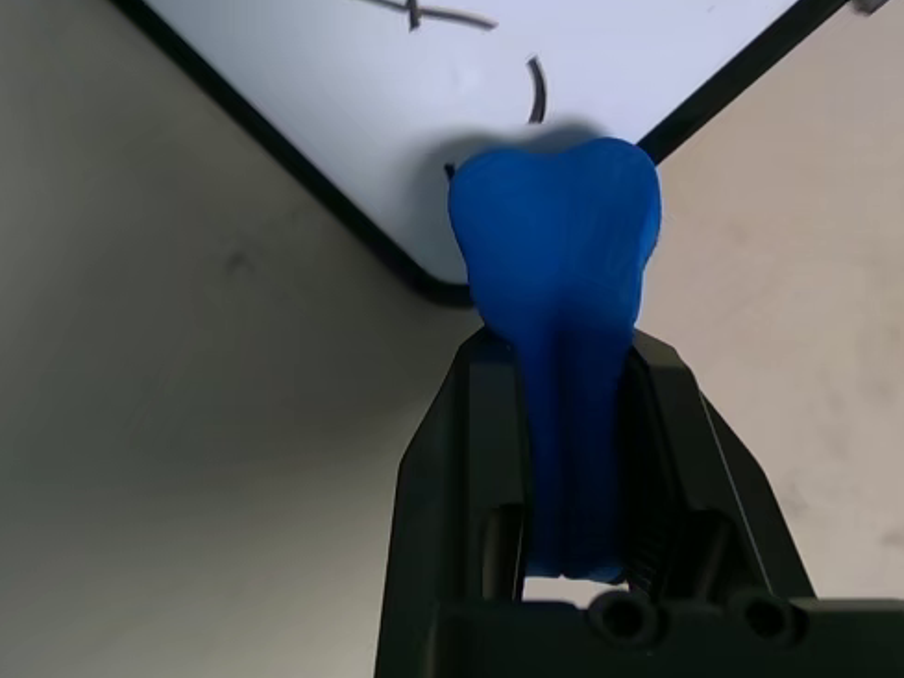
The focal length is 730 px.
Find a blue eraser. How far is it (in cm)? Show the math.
Location: (559, 272)
Opposite edges: (555, 150), (555, 577)
Apparent size = 577 - 150 = 427 px
Actual size: about 7.0 cm
Distance = focal length * actual size / apparent size = 730 * 7.0 / 427 = 12.0 cm
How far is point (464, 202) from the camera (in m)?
0.12
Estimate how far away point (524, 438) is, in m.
0.10
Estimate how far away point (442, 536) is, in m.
0.08
